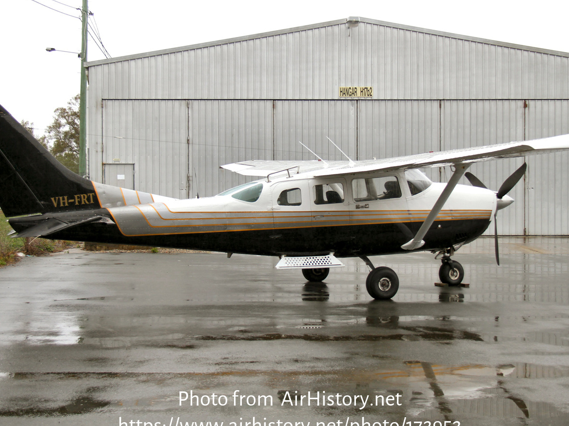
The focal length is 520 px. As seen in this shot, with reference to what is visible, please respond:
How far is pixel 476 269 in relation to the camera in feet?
43.1

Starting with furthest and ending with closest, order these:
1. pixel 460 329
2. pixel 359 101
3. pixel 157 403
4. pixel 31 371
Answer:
pixel 359 101 → pixel 460 329 → pixel 31 371 → pixel 157 403

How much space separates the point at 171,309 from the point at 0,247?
9.10m

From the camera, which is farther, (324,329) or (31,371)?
(324,329)

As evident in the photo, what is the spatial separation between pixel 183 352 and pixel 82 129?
51.0 ft

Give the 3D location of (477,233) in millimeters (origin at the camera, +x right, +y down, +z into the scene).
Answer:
(3833, 415, 10304)

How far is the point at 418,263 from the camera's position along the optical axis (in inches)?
570

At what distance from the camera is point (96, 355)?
609 cm

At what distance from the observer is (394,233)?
973cm

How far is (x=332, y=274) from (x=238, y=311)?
447 centimetres

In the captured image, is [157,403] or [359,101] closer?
[157,403]

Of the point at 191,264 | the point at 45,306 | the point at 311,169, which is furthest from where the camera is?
the point at 191,264

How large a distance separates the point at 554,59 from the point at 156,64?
16873 millimetres

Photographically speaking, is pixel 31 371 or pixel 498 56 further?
pixel 498 56

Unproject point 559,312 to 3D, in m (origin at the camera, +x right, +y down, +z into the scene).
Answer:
(4.34, 1.58, 8.23)

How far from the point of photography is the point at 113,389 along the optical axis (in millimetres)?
4970

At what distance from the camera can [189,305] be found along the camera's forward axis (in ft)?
29.0

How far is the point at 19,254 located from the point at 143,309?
8863 mm

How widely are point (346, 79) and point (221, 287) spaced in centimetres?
1387

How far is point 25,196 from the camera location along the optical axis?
8656mm

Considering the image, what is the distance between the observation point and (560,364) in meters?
5.69

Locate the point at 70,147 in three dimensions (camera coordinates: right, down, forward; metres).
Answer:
(-24.34, -7.51, 59.39)

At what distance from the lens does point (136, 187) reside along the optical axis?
2118cm
